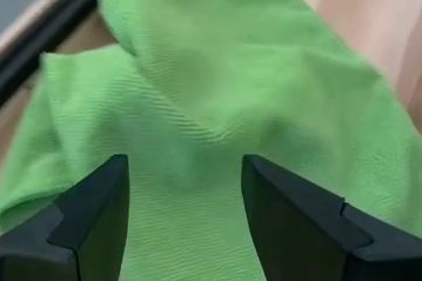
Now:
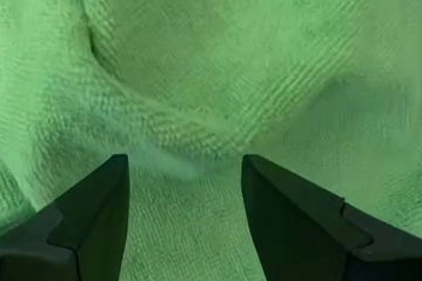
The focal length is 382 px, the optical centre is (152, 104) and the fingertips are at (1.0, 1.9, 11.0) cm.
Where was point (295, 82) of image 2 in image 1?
[254, 117]
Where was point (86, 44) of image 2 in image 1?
[139, 71]
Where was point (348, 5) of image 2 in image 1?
[286, 88]
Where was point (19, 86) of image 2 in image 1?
[89, 94]
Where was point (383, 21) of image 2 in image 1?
[309, 103]
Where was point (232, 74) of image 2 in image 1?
[215, 111]
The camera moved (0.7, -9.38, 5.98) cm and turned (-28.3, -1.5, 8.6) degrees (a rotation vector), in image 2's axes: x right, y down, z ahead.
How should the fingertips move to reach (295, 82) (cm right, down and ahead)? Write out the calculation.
Match in image 1: (254, 117)
Lens distortion: small
Without the rotation = (254, 117) rotated by (28.3, 1.5, -8.6) degrees = (264, -105)
Parallax in y = -105 - 82 = -187 px
Pixels from centre = -105 - 104 = -209 px
Depth = (focal length * move down - pixels from centre * move ahead) / parallax = (382 * (-9.38) - (-209) * 5.98) / (-187) = (-3583.16 - (-1249.82)) / (-187) = -2333.34 / (-187) = 12.5 cm
Right of the camera = (x - centre x) * depth / focal length = (295 - 152) * 12.5 / 382 = 4.7 cm
Down from the camera = (y - centre y) * depth / focal length = (82 - 104) * 12.5 / 382 = -0.7 cm
From the fingertips = (right, down, depth) - fingertips = (4.7, -0.7, 12.5) - (1.0, 1.9, 11.0) = (3.7, -2.6, 1.5) cm
If I closed now, would that point be between the fingertips? no
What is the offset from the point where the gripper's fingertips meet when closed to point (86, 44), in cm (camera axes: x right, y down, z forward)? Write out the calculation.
Match in image 1: (139, 71)
Lens distortion: small
Without the rotation = (139, 71) rotated by (28.3, 1.5, -8.6) degrees = (126, -143)
Parallax in y = -143 - 44 = -187 px
Pixels from centre = -143 - 104 = -247 px
Depth = (focal length * move down - pixels from centre * move ahead) / parallax = (382 * (-9.38) - (-247) * 5.98) / (-187) = (-3583.16 - (-1477.06)) / (-187) = -2106.1 / (-187) = 11.3 cm
Right of the camera = (x - centre x) * depth / focal length = (86 - 152) * 11.3 / 382 = -2.0 cm
Down from the camera = (y - centre y) * depth / focal length = (44 - 104) * 11.3 / 382 = -1.8 cm
From the fingertips = (right, down, depth) - fingertips = (-2.0, -1.8, 11.3) - (1.0, 1.9, 11.0) = (-3.0, -3.7, 0.3) cm
If I closed now, would that point be between the fingertips? no
